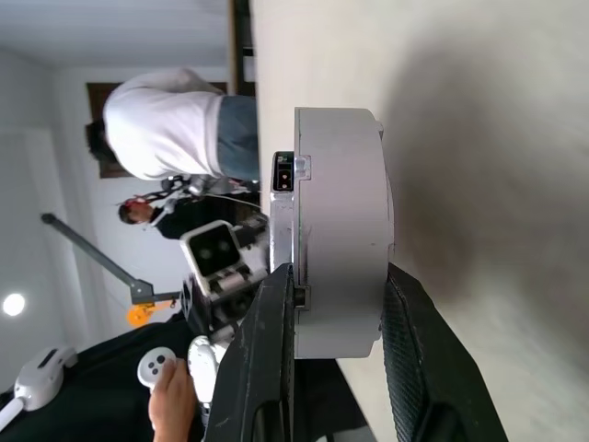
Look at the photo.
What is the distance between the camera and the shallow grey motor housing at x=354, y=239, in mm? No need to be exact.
85mm
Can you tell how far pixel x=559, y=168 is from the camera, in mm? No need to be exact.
82mm
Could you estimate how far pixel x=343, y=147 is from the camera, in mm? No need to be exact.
95mm
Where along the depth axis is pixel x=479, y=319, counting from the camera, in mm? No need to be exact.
111mm
